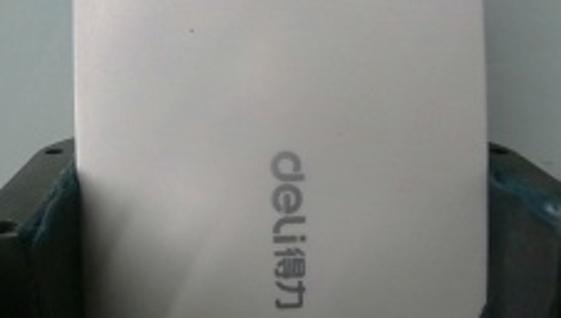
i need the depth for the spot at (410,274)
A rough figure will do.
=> 0.10 m
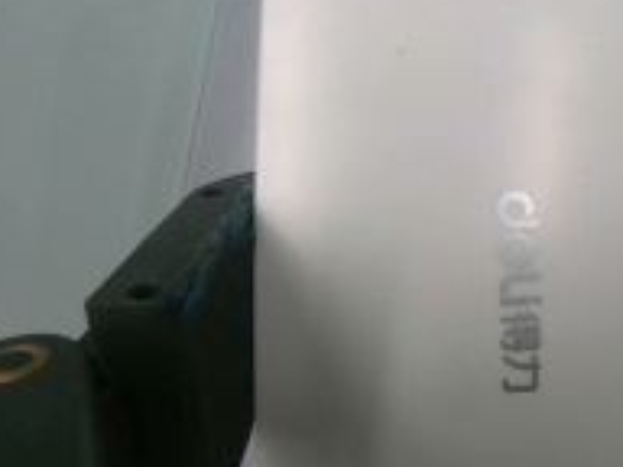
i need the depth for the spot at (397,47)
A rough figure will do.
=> 0.09 m
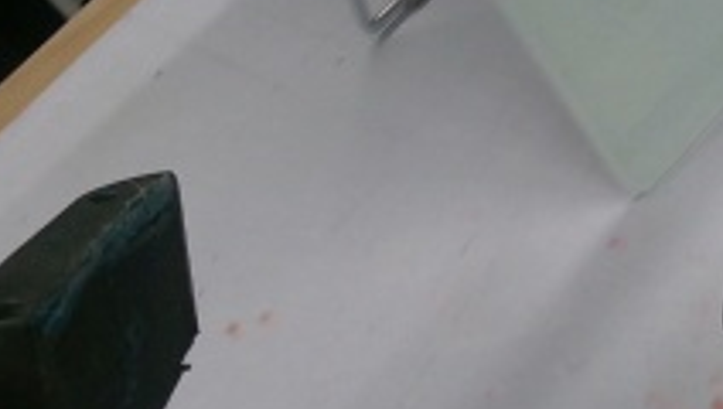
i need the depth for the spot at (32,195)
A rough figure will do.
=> 0.34 m
